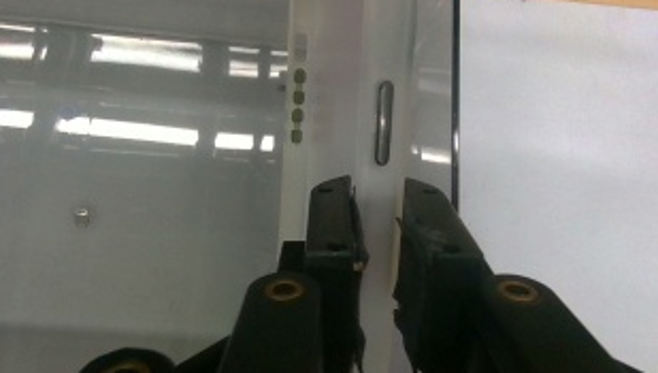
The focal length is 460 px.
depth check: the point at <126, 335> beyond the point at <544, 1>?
no

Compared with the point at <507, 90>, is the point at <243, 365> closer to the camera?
yes

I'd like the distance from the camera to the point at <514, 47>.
Roughly 0.218 meters from the viewpoint.

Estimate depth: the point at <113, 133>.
Depth: 0.190 meters.

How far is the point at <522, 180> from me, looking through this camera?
It's roughly 0.205 meters from the lens.

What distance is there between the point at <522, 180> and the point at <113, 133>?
That's roughly 0.176 meters.

